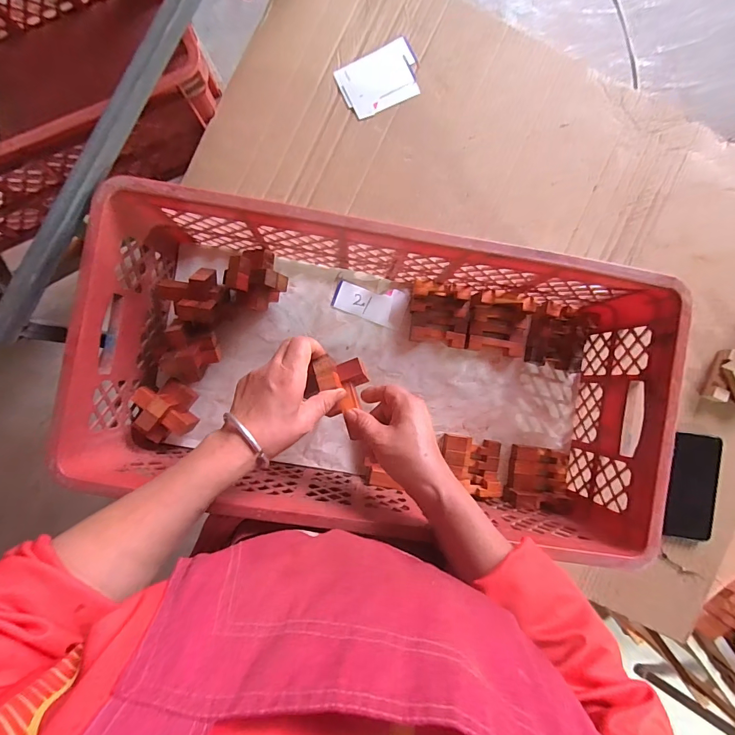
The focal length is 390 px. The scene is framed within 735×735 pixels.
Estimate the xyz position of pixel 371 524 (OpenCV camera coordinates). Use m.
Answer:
(0.004, 0.164, 0.409)

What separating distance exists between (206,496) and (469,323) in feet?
1.35

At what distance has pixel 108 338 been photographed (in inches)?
18.10

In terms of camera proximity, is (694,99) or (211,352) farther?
(694,99)

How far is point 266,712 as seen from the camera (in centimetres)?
16.9

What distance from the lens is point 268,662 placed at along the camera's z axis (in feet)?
0.62

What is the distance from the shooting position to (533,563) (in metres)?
0.34

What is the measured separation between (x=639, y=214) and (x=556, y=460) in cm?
40.9

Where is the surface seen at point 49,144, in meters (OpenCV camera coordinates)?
(-0.401, -0.281, 0.492)

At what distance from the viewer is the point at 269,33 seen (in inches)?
22.55

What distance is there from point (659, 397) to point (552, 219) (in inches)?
12.66

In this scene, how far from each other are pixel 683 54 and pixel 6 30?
1.96 m

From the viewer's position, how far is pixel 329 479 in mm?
540

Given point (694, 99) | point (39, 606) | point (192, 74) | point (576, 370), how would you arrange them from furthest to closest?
1. point (694, 99)
2. point (576, 370)
3. point (192, 74)
4. point (39, 606)

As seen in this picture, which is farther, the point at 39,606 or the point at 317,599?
the point at 39,606

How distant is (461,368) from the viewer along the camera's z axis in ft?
1.93

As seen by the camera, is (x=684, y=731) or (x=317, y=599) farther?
(x=684, y=731)

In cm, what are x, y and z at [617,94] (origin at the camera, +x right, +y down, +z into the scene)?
(39.2, -42.8, 61.0)

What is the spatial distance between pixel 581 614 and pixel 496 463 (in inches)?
10.30

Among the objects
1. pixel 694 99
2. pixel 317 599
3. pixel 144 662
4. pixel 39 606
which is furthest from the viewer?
pixel 694 99

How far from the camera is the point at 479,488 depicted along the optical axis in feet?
1.79

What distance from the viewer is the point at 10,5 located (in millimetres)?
597

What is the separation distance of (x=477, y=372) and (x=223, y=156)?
0.50 metres
